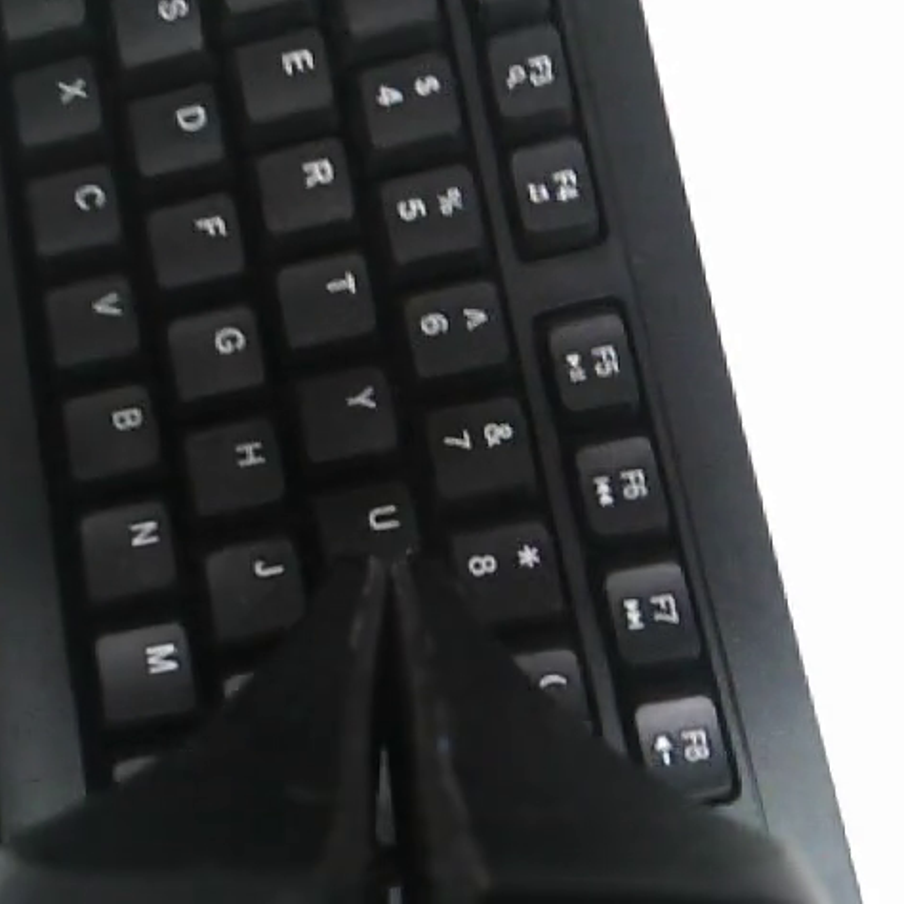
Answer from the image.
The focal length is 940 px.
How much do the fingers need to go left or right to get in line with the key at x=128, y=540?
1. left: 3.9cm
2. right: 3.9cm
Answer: 1. left: 3.9cm
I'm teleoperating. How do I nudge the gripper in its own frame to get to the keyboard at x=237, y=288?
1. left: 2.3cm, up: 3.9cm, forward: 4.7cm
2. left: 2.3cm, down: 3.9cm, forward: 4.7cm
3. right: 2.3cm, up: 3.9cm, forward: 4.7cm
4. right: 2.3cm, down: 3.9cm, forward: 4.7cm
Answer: 1. left: 2.3cm, up: 3.9cm, forward: 4.7cm
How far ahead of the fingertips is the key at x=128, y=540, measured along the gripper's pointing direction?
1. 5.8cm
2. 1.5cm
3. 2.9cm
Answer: 3. 2.9cm
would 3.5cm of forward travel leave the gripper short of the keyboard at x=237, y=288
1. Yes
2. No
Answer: 1. Yes
